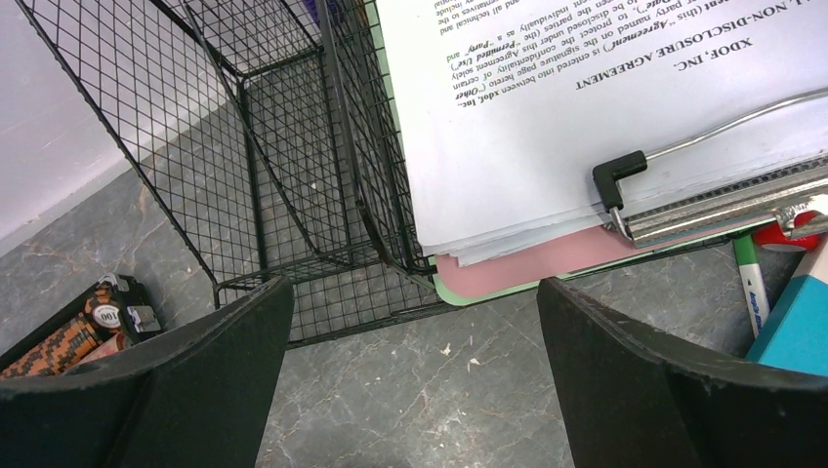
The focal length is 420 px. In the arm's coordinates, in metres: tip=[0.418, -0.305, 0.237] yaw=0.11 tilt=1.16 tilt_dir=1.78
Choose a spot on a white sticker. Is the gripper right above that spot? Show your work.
White sticker: pixel (104, 314)
Going straight down, the gripper lands at: (478, 323)
Gap right in the picture ~ -0.356 m
Gap up in the picture ~ 0.015 m
Picture right, in the arm's axes = (cos(yaw), sin(yaw)) = (cos(0.11), sin(0.11)) = (0.994, 0.110)
Picture up, in the arm's axes = (-sin(yaw), cos(yaw)) = (-0.110, 0.994)
Move = gap right * picture right + gap up * picture up = -0.356 * (0.994, 0.110) + 0.015 * (-0.110, 0.994) = (-0.356, -0.024) m
Target = tip + move = (0.418, -0.305) + (-0.356, -0.024) = (0.062, -0.329) m
Distance to move = sqrt((-0.356)**2 + (-0.024)**2) = 0.357 m
Lined up (within 0.02 m)? 0.357 >= 0.02, so no
